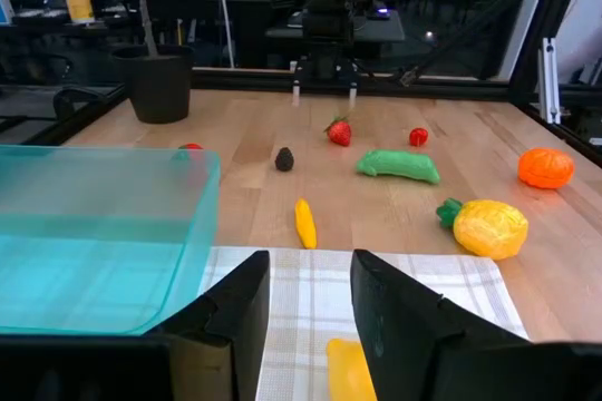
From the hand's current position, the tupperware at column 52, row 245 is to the left.
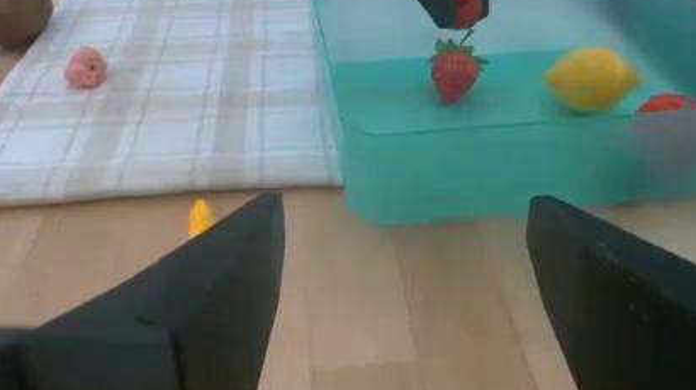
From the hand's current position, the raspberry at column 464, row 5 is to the right.
